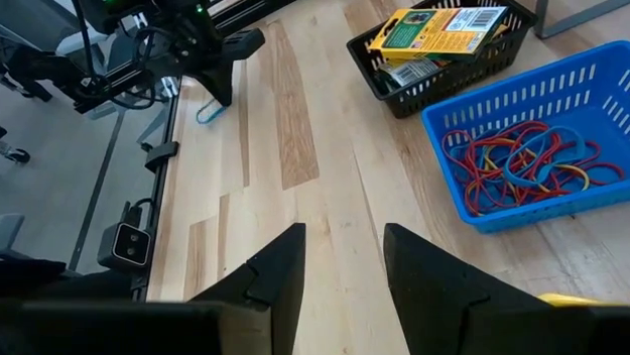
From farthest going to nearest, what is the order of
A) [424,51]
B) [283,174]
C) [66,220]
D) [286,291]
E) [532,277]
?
[66,220] > [283,174] > [424,51] > [532,277] > [286,291]

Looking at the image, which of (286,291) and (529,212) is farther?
(529,212)

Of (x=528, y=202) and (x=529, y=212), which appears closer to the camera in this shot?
(x=529, y=212)

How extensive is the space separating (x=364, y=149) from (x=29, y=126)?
12.423 ft

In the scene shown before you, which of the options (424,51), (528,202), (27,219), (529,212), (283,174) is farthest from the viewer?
(27,219)

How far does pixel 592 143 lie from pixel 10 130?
424.7 cm

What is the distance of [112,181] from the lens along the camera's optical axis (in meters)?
1.978

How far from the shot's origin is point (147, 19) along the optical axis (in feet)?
1.287

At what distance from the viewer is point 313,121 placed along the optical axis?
41.3 cm

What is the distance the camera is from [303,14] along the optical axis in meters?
0.565

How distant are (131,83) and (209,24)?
36.8 cm

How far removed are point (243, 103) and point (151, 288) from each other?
0.282 meters

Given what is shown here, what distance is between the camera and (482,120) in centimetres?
28.9

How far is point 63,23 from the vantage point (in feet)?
5.200

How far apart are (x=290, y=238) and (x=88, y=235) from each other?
2136 millimetres

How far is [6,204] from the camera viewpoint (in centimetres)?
237.4

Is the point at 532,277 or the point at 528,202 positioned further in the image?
the point at 528,202

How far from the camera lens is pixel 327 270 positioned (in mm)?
302

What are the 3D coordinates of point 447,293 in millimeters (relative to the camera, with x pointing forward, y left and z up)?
(64, -26, -23)

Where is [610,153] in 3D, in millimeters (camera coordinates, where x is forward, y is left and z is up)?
(255, -232, 19)

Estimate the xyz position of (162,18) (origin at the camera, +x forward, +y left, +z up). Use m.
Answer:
(0.396, 0.185, 0.193)

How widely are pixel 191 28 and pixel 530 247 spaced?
42.8cm

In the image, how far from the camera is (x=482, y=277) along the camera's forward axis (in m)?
0.067
